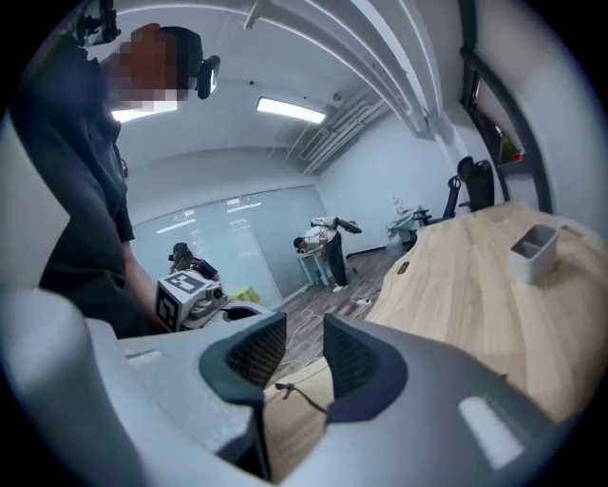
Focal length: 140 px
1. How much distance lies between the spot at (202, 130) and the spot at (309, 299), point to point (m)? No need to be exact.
about 3.67m
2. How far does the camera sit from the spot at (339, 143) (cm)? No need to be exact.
about 285cm
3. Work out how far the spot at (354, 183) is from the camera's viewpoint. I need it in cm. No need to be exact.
about 327cm
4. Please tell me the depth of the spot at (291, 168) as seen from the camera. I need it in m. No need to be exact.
about 3.64m
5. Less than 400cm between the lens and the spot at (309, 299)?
yes
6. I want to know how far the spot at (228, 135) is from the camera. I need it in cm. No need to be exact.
about 224cm
